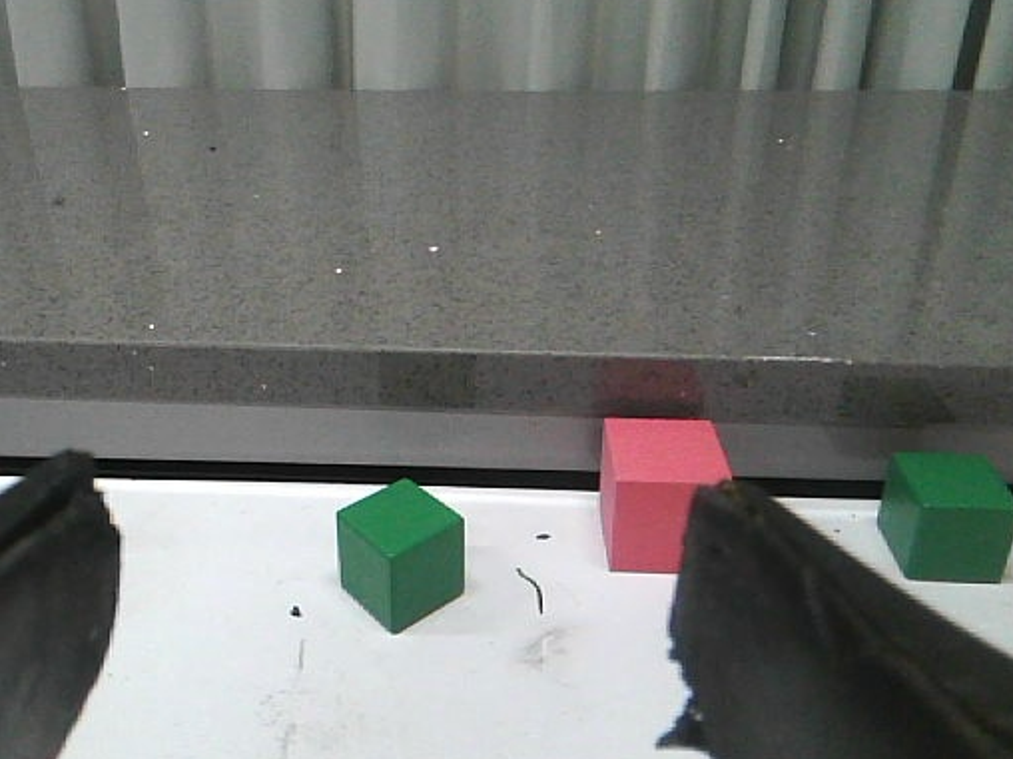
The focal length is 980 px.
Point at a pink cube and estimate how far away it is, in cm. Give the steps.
Position in the image: (659, 463)
Edges: (666, 421), (666, 572)
Apparent size = 572 - 421 = 151 px
Physical size ~ 8.1 cm
Depth = focal length * physical size / apparent size = 980 * 8.1 / 151 = 52.6 cm
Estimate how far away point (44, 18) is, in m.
1.148
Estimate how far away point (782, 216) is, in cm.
74.6
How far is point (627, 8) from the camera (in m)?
1.120
